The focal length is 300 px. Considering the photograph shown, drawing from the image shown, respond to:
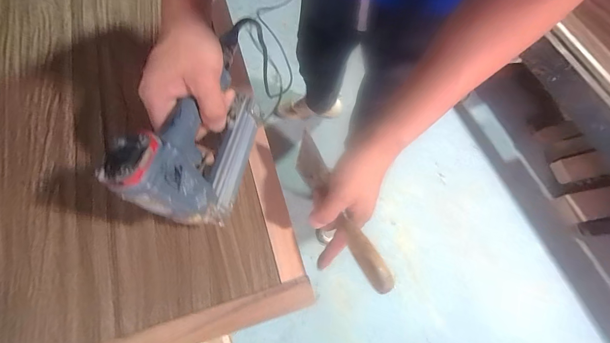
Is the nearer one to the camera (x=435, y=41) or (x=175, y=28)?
(x=175, y=28)

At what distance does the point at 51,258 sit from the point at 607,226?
160.2 centimetres

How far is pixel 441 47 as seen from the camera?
32.7cm

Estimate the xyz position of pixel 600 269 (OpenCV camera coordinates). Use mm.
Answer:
(1085, 359, 1107)

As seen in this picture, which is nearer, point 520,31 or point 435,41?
point 520,31

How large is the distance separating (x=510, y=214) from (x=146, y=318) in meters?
1.276

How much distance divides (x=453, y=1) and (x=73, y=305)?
2.002 ft

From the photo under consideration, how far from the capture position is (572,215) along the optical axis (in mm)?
1147

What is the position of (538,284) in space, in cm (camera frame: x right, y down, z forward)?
(82.1, 39.7, 106.1)

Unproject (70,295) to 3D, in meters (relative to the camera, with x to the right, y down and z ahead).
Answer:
(-0.290, 0.154, 0.372)

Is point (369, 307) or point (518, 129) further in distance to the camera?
point (518, 129)

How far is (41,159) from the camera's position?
439 mm

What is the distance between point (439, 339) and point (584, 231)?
26.86 inches

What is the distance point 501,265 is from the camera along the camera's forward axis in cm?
109.7

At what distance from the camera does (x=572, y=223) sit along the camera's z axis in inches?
44.92

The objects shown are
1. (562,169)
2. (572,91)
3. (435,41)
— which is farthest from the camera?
(562,169)

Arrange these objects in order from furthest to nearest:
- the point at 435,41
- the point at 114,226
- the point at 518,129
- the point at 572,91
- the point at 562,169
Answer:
the point at 518,129, the point at 562,169, the point at 572,91, the point at 114,226, the point at 435,41

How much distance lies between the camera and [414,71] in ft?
1.126

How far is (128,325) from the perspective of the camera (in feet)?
1.185

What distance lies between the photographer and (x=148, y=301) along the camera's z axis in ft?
1.222

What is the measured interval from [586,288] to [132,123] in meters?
1.503

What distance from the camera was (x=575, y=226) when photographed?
1133mm

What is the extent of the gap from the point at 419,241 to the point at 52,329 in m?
1.087
